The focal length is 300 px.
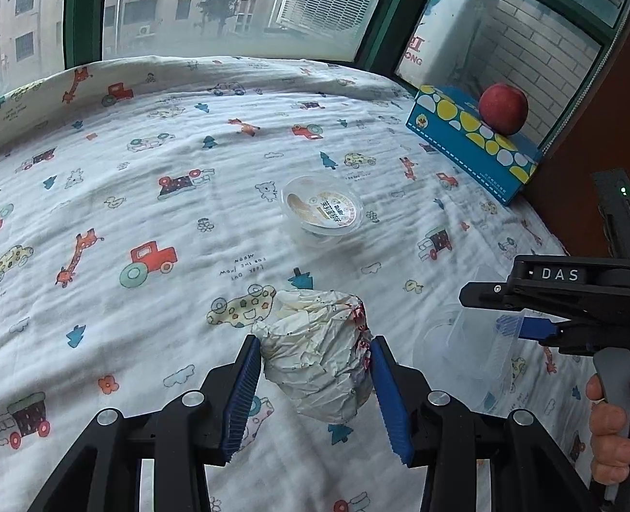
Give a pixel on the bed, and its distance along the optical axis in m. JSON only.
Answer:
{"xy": [72, 210], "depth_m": 0.192}

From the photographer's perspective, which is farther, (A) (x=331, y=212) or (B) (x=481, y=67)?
(B) (x=481, y=67)

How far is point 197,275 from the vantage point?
0.635 feet

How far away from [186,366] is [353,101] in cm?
48.6

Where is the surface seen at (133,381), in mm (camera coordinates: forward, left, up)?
(138, 106, -72)

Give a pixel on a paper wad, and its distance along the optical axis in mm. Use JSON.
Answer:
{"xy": [319, 355], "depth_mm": 113}

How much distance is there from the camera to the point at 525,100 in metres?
0.332

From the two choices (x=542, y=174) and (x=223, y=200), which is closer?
(x=223, y=200)

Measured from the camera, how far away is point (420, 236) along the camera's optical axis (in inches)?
11.22

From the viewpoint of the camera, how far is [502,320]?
0.222 metres

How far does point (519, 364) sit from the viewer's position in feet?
0.721

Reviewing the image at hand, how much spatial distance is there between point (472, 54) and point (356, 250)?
3.299 feet

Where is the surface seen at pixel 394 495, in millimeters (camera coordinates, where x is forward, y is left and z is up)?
(133, -50, -145)

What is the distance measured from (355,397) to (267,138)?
29.3cm

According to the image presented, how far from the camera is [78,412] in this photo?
0.113 meters

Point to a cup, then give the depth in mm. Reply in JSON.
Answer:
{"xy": [322, 211], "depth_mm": 237}

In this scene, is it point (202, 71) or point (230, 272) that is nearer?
point (230, 272)

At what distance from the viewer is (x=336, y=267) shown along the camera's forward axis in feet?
0.763

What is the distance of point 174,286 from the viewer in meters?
0.183

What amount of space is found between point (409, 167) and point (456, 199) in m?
0.076
